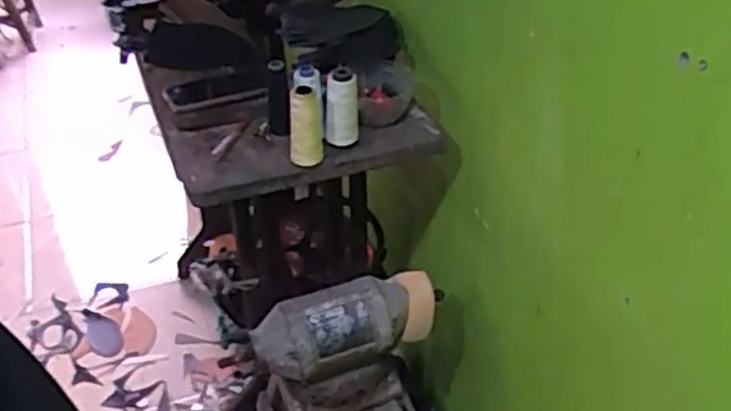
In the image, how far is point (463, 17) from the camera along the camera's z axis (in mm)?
1150

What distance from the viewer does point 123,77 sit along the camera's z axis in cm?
276.9

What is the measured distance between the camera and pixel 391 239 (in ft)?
5.007

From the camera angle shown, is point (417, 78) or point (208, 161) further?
point (417, 78)

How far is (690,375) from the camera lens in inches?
30.54

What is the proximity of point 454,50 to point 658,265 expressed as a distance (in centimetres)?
53.7

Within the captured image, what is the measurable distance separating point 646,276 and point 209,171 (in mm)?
604

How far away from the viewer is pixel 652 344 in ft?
2.708

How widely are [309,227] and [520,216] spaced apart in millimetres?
587

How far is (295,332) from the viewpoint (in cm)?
114.2

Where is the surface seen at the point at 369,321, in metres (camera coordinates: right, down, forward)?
(0.007, 0.175, 1.151)

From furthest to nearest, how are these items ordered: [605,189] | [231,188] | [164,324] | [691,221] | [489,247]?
[164,324] → [489,247] → [231,188] → [605,189] → [691,221]

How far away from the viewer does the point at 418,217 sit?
1430 millimetres

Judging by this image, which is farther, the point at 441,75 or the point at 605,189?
the point at 441,75

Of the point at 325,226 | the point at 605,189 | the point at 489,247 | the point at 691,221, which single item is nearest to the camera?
the point at 691,221

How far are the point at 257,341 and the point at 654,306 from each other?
591mm

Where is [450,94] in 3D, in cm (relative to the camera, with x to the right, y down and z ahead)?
(13.7, -17.8, 122.5)

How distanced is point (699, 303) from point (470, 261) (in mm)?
526

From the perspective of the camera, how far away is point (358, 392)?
1191mm

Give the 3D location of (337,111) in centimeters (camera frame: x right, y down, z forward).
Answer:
(-3.9, -13.5, 109.2)

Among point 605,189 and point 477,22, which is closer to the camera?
point 605,189

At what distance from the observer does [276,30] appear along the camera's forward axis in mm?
1396

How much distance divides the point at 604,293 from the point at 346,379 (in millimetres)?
459
